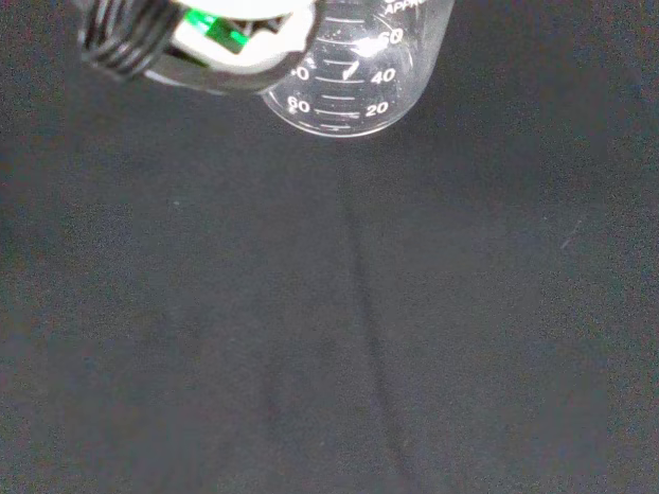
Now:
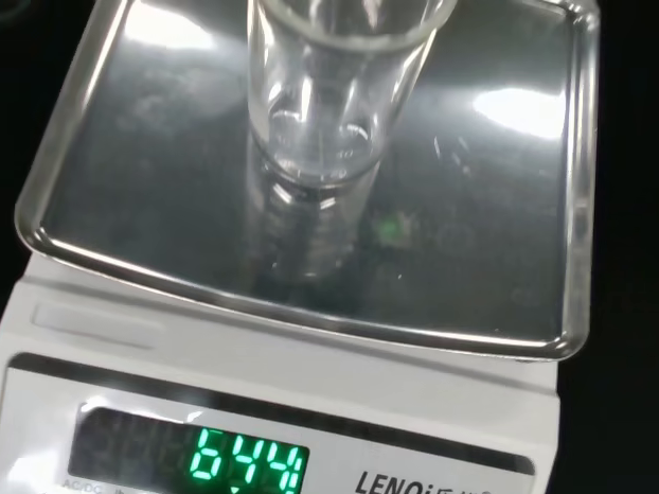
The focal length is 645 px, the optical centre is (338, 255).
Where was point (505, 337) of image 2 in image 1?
out of view
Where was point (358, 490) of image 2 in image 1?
out of view
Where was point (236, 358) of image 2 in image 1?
out of view
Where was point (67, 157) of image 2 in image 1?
out of view
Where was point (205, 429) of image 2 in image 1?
out of view
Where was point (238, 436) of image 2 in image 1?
out of view
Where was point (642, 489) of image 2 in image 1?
out of view
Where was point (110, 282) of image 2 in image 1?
out of view
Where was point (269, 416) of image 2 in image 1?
out of view
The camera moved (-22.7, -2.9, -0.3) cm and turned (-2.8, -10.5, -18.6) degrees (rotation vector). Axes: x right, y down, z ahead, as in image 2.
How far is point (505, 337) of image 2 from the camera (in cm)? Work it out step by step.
Match in image 1: out of view, so can't triangulate
Estimated depth ≈ 21.7 cm
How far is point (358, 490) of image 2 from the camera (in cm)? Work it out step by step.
Match in image 1: out of view, so can't triangulate
Estimated depth ≈ 22.4 cm
